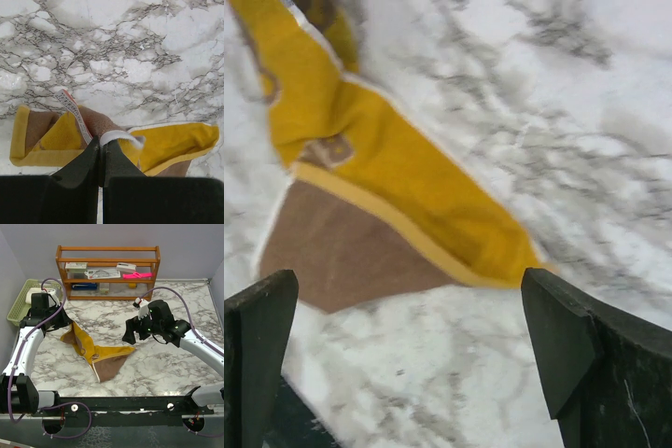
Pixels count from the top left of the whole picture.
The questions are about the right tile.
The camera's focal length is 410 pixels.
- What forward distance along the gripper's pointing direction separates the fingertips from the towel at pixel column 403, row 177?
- 163 mm.
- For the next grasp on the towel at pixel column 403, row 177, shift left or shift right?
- Left.
